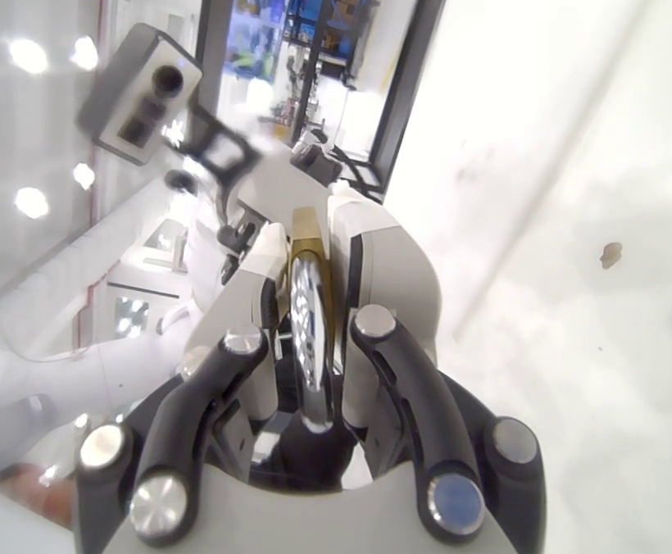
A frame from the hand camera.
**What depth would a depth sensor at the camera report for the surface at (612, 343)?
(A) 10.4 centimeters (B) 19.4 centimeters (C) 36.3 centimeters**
B

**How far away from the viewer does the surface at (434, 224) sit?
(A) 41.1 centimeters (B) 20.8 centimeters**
A

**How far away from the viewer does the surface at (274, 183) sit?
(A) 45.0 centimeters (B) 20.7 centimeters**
B

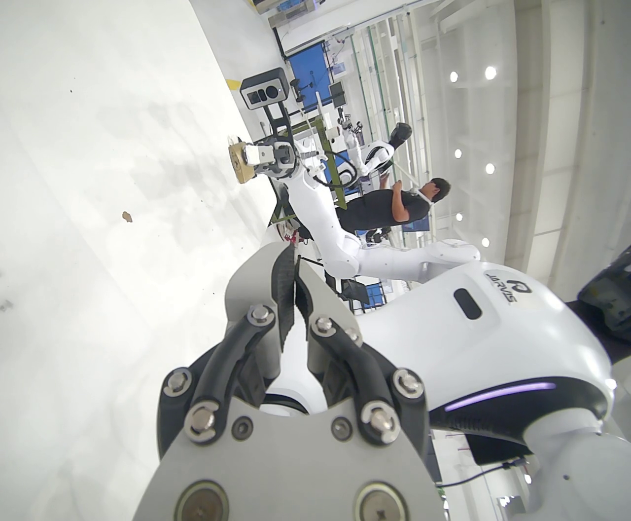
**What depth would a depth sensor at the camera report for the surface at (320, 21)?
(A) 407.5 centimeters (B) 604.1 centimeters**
A

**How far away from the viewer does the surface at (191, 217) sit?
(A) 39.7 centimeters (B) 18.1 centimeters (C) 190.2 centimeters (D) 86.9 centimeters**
A

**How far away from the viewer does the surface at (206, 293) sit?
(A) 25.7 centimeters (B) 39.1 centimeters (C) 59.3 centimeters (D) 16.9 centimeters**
B

